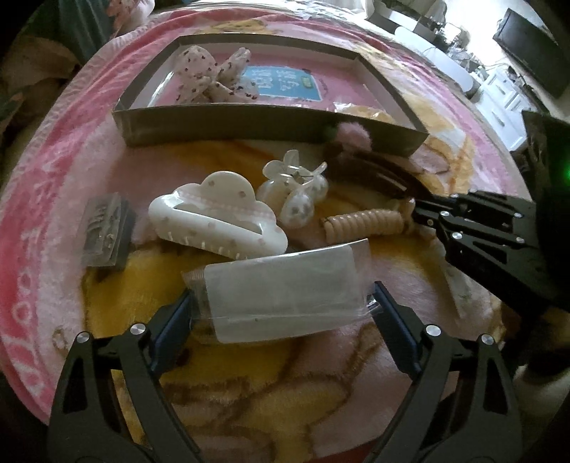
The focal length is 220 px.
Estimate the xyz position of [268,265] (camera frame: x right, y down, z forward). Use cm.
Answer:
(-0.7, 1.7, 9.5)

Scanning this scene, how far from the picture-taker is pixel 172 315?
80 millimetres

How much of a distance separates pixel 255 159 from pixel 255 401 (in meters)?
0.16

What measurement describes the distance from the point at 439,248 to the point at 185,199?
0.19m

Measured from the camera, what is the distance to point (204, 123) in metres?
0.15

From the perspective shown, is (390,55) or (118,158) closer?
(118,158)

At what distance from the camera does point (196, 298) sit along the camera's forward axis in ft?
0.31

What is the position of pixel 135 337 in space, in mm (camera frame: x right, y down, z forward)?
(-56, 41, 61)

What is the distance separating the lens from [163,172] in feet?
0.47

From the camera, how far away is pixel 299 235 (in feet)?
0.45

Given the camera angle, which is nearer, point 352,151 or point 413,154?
point 352,151

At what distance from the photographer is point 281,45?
0.26 metres

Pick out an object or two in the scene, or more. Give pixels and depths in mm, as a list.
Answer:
- dark clip (374,175): 159 mm
- pink pompom (352,135): 152 mm
- small pearly clip (295,192): 126 mm
- grey comb (105,232): 96 mm
- white card (281,292): 93 mm
- grey box (270,125): 162 mm

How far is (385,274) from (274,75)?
25.5 cm

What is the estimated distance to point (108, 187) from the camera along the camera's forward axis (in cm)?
13.0

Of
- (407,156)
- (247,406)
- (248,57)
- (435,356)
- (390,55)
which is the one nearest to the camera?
(435,356)

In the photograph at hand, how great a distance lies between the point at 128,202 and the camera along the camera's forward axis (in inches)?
4.55

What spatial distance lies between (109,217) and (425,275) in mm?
220
